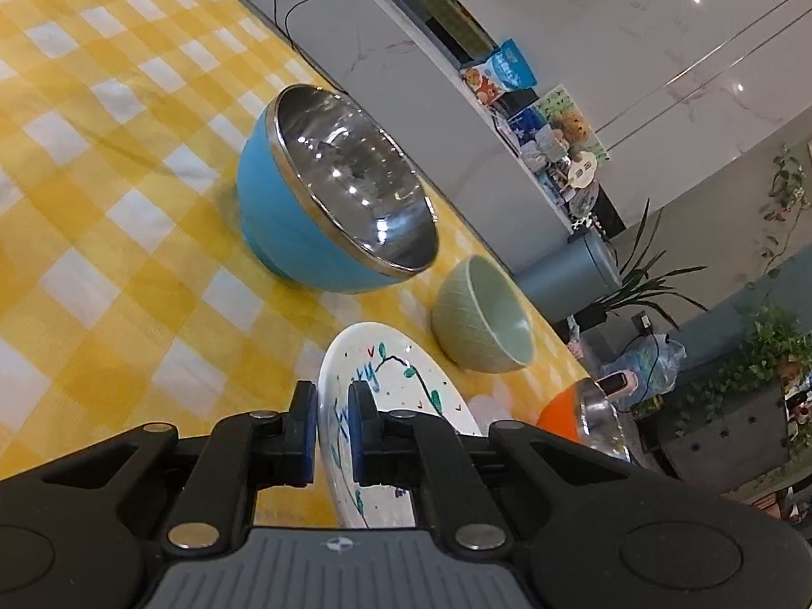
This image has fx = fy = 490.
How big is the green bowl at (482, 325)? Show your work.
True span ≈ 9.1 cm
Edges: (459, 262), (498, 374)
Apparent span = √((498 − 459)² + (374 − 262)²) = 119 px
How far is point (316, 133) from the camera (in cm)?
28.8
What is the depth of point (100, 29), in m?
0.276
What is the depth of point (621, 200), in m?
1.899
